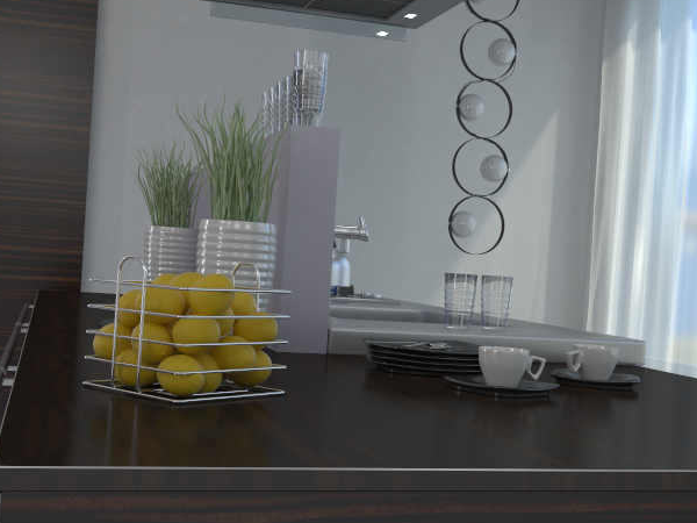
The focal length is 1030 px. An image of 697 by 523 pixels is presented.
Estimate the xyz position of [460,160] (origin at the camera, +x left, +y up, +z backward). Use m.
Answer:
(-0.73, 0.65, -6.69)

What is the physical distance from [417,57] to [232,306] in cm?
541

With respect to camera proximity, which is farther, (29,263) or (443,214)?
(443,214)

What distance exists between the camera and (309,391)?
1.45 metres

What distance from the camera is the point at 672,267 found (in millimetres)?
5883

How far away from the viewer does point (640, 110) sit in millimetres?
6260

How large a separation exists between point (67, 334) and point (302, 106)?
0.67 metres

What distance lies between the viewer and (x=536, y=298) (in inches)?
270

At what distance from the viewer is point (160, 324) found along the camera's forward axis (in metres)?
1.31

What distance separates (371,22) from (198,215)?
1.43m

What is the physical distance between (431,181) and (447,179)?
0.11m

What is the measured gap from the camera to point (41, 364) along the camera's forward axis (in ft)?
5.11

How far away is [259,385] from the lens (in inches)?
58.1

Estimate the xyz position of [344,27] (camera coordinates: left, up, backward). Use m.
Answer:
(0.02, 0.95, -4.22)

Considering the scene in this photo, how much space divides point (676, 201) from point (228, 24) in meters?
2.69

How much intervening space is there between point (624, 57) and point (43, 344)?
17.7ft

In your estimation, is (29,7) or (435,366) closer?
(435,366)

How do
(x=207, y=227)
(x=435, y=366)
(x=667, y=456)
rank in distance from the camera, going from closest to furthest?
(x=667, y=456), (x=435, y=366), (x=207, y=227)

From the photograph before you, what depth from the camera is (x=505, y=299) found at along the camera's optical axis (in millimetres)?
2271

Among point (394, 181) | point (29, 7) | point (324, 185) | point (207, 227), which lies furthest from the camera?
point (394, 181)

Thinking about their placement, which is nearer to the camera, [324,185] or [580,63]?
[324,185]

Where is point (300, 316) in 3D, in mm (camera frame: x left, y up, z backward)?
(95, -109, -2028)

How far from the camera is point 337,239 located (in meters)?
6.47
